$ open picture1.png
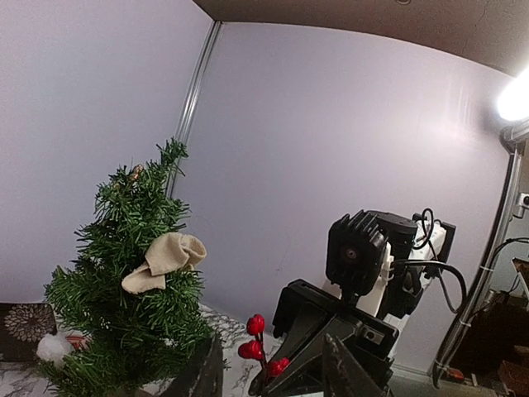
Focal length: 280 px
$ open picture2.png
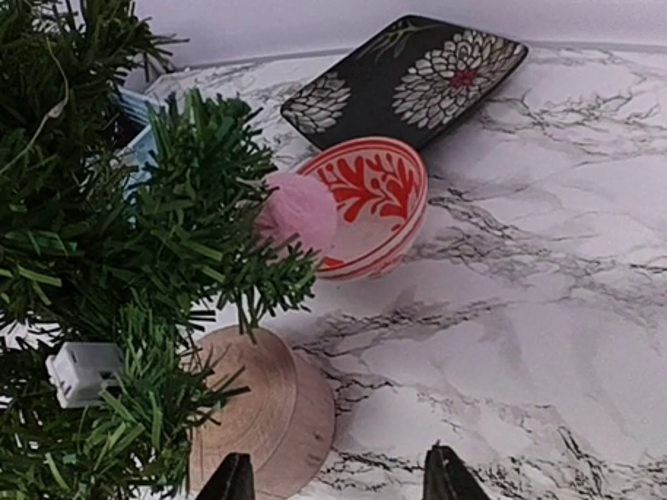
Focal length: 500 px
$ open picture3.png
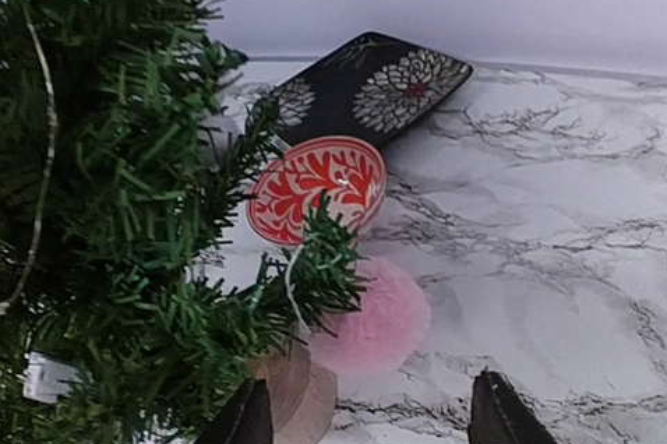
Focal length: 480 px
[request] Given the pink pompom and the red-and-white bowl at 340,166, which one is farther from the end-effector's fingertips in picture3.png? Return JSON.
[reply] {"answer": "red-and-white bowl"}
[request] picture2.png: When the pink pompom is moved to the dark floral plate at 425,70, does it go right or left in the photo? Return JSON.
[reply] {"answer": "right"}
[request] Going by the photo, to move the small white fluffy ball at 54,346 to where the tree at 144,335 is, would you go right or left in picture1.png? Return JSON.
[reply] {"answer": "right"}
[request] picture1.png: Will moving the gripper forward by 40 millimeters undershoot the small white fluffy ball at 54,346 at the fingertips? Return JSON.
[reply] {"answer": true}
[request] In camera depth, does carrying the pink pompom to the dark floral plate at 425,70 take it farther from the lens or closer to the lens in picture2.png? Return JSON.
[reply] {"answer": "farther"}
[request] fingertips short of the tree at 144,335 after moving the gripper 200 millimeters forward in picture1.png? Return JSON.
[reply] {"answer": false}
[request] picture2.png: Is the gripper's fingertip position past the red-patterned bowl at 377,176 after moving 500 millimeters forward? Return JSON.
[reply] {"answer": true}
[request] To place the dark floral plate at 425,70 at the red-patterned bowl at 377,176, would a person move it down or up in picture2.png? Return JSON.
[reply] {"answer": "down"}
